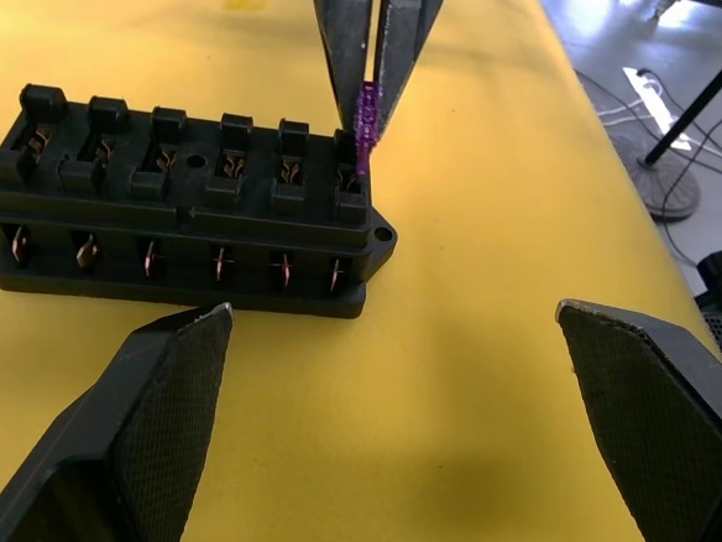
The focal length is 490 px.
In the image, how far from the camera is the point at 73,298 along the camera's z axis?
12.0 cm

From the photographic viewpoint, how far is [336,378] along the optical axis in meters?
0.12

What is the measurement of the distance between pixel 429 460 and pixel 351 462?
18mm

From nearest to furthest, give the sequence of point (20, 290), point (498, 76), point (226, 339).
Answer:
1. point (226, 339)
2. point (20, 290)
3. point (498, 76)

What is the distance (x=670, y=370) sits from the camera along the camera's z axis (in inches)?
2.70

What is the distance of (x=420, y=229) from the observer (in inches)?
6.04

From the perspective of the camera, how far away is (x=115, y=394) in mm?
61

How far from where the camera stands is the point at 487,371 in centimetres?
12.5

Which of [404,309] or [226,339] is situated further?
[404,309]

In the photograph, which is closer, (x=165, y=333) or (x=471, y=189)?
(x=165, y=333)

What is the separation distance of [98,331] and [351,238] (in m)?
0.07

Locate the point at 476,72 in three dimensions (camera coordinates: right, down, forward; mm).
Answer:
(53, -91, 223)

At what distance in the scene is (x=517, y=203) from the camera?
17.0cm

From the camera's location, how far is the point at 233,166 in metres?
0.12

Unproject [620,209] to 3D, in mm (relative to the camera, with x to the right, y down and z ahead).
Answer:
(96, -23, 181)

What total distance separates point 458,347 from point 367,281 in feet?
0.10

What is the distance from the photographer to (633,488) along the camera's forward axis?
0.258 ft

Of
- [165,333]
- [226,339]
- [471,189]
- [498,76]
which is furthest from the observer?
[498,76]

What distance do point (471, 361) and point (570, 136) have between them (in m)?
0.13

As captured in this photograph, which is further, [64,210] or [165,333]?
[64,210]

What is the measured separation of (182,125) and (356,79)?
1.83 inches

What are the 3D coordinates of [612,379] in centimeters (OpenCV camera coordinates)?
(4.3, 1.8, 8.3)
